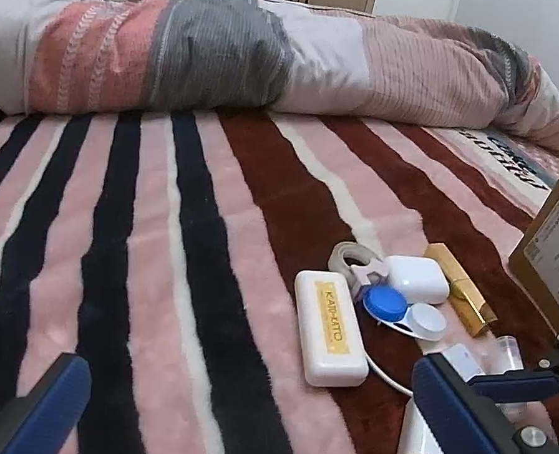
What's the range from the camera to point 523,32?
192.7 cm
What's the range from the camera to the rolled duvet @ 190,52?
44.5 cm
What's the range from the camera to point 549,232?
28.0 cm
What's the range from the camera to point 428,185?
42.4 cm
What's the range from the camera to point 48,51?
37.6 cm
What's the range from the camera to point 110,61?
41.0 cm
